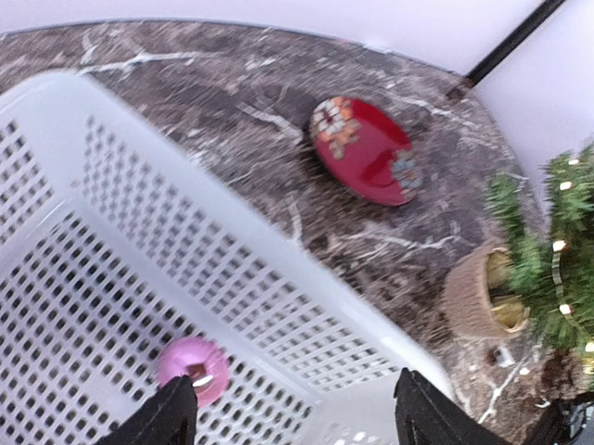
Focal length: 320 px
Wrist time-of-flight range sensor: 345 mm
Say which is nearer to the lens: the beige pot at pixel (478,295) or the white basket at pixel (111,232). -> white basket
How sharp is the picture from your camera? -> The picture is somewhat soft and low in detail.
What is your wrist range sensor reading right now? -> My wrist range sensor reads 345 mm.
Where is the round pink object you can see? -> It is inside the white basket.
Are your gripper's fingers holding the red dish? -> No, they aren't.
